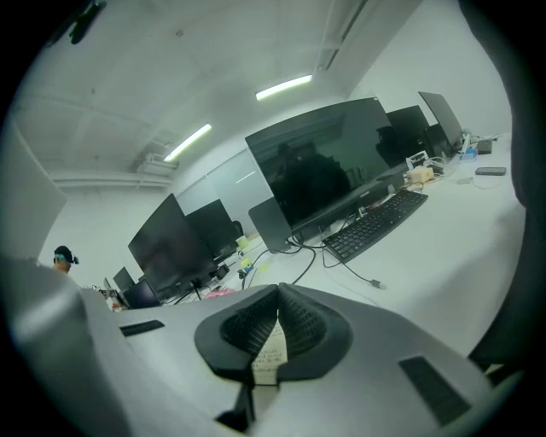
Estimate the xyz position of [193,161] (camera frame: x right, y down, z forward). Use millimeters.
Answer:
(-2231, -1594, 3009)

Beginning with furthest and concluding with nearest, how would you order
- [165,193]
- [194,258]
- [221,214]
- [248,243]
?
[165,193]
[248,243]
[221,214]
[194,258]

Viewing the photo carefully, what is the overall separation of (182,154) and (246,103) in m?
2.240

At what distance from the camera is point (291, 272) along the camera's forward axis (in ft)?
1.393

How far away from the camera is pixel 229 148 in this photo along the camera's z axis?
2.975 meters

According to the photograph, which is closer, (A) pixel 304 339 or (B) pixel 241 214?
(A) pixel 304 339

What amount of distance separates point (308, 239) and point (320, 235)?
0.194 ft

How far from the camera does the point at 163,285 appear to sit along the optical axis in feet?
1.972

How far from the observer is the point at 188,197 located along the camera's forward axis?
3170 mm

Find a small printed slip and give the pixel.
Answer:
(269, 353)

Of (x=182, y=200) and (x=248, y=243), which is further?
(x=182, y=200)

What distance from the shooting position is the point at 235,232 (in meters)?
1.107

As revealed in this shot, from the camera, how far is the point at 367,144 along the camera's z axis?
1.329 feet

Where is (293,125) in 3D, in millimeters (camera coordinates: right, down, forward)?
(61, -328, 391)

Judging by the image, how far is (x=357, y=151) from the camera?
16.11 inches

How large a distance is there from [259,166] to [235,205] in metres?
2.941

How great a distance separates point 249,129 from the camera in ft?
9.487

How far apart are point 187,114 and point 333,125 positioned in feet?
11.372
